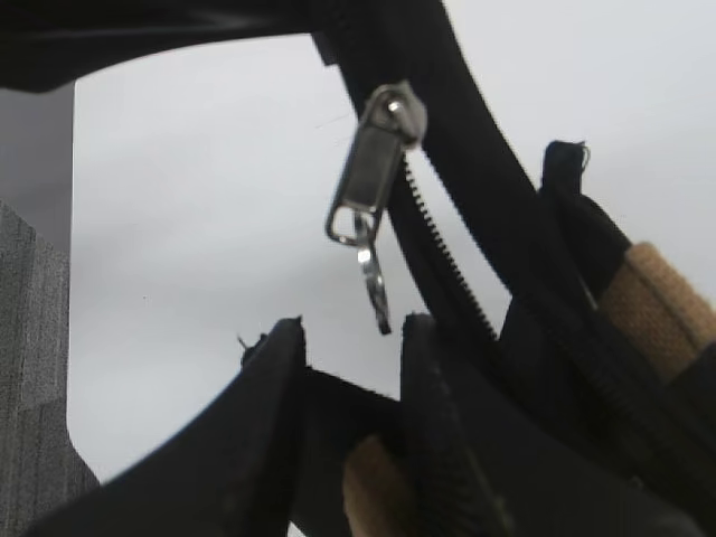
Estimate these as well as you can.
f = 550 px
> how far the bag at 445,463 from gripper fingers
0.044 metres
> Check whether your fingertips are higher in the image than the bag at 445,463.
yes
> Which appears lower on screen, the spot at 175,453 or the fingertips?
the spot at 175,453
